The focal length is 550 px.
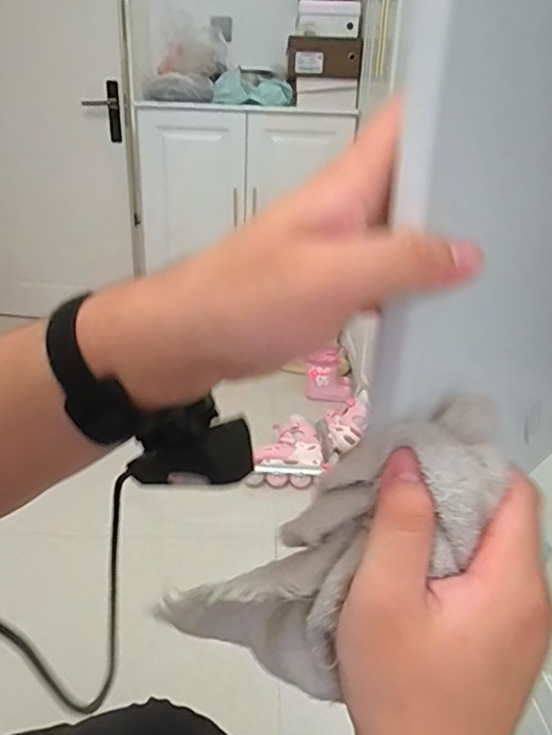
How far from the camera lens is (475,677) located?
0.197 meters

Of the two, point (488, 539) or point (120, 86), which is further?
point (120, 86)

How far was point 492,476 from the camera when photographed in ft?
0.733

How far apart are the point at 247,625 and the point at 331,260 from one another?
0.218 meters

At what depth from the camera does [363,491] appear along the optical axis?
0.242 m

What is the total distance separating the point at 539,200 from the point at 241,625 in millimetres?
461

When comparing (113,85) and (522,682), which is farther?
(113,85)

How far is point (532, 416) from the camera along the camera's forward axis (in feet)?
1.816

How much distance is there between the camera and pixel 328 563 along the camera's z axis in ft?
0.796

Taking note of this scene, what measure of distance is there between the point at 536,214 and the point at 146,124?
177.1 cm

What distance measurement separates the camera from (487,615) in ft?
0.656

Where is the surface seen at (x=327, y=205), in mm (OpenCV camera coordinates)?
(19, -59, 201)

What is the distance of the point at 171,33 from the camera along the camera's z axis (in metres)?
1.803

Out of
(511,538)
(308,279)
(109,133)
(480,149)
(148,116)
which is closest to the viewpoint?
(308,279)

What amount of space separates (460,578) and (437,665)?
0.109 feet

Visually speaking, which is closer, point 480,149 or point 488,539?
point 488,539

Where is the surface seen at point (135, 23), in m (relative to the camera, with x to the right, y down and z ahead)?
(-0.633, -1.546, 2.470)

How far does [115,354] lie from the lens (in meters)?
0.231

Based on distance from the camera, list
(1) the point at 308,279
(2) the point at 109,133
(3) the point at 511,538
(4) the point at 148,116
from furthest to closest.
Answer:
(2) the point at 109,133 > (4) the point at 148,116 > (3) the point at 511,538 > (1) the point at 308,279

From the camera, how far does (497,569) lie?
0.211 meters

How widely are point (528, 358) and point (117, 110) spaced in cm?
206.3

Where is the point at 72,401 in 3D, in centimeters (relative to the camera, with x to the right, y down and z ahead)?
(-9.4, 1.6, 25.3)

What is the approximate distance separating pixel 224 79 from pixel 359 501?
215.1cm
